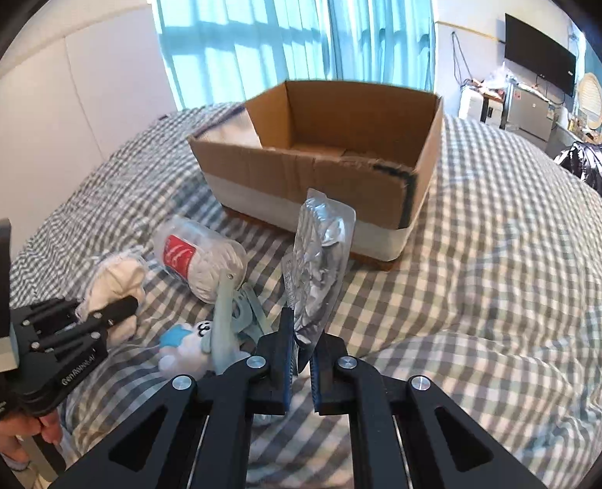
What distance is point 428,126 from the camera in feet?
0.764

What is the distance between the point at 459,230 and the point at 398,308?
0.116 metres

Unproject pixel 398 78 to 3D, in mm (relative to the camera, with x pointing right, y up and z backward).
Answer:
(847, 1452, -1582)

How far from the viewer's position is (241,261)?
0.209 meters

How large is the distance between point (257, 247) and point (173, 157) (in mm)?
326

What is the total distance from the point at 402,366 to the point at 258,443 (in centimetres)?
10.5

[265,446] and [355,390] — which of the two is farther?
[265,446]

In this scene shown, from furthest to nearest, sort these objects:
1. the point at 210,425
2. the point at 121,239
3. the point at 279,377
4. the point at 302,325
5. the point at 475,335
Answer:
the point at 121,239
the point at 475,335
the point at 302,325
the point at 279,377
the point at 210,425

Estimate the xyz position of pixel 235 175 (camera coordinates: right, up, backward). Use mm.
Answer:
(-58, 62, -202)

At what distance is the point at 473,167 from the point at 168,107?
2.898 ft

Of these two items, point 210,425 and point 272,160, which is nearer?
point 210,425

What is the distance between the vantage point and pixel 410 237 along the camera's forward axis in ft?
0.709

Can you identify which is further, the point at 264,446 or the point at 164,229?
the point at 164,229

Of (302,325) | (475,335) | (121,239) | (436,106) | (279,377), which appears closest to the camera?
(279,377)

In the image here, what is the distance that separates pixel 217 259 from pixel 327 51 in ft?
7.053

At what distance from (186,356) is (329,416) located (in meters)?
0.100

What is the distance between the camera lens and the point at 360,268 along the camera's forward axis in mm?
211

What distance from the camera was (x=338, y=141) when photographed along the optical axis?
0.324 meters

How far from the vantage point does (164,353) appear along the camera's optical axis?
0.443 feet

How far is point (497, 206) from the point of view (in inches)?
8.51

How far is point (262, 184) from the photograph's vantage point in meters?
0.190

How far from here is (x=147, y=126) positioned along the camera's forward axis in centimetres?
59.6

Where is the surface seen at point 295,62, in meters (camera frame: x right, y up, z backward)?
(-0.031, 1.203, -1.243)
